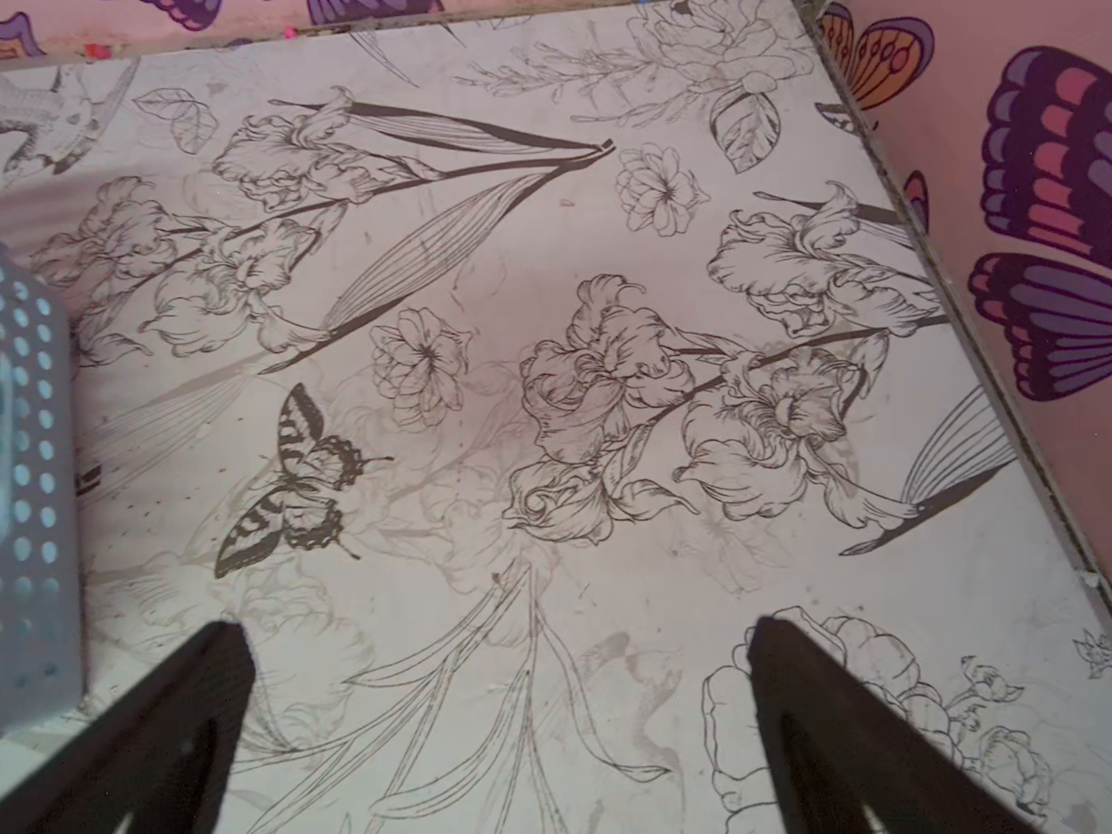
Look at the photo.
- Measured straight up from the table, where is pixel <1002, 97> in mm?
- It's 39 mm up.
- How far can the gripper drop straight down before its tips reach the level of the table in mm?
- The drop is 162 mm.
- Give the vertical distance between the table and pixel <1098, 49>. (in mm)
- It's 83 mm up.
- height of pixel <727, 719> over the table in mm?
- It's 0 mm up.
